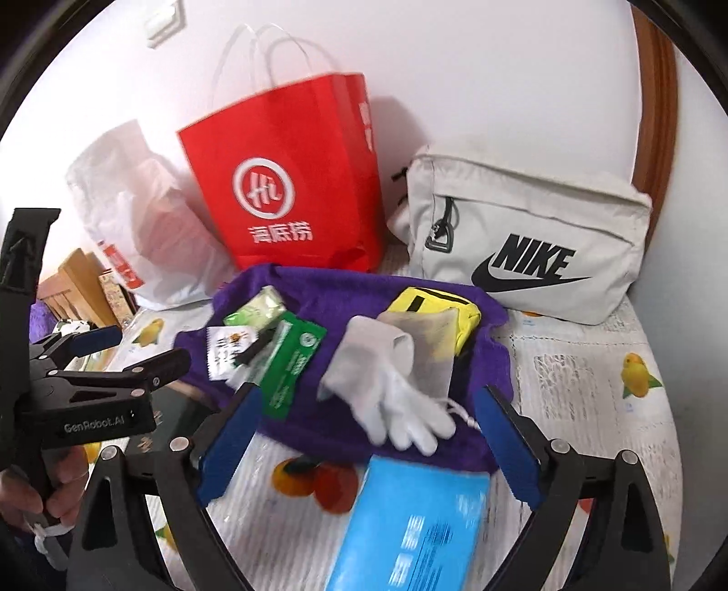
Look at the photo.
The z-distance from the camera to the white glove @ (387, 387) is 196mm.
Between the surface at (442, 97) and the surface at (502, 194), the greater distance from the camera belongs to the surface at (442, 97).
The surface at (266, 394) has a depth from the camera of 265mm.
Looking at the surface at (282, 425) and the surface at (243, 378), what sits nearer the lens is the surface at (282, 425).
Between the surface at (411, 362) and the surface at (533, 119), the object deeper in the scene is the surface at (533, 119).
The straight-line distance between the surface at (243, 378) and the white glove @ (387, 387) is 174mm.
